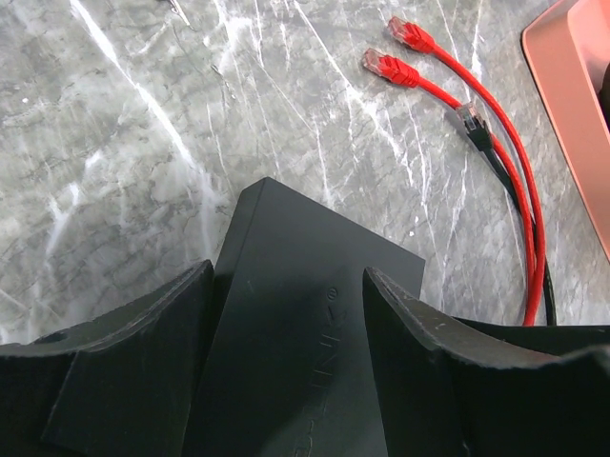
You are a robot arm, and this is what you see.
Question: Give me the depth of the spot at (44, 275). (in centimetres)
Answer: 13 centimetres

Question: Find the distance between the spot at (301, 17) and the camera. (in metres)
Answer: 0.21 metres

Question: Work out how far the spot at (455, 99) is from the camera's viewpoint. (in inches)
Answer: 11 inches

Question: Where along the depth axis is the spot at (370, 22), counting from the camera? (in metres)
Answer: 0.24 metres

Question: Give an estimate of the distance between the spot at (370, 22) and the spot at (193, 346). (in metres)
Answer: 0.22 metres

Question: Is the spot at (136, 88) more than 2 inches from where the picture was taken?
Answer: yep

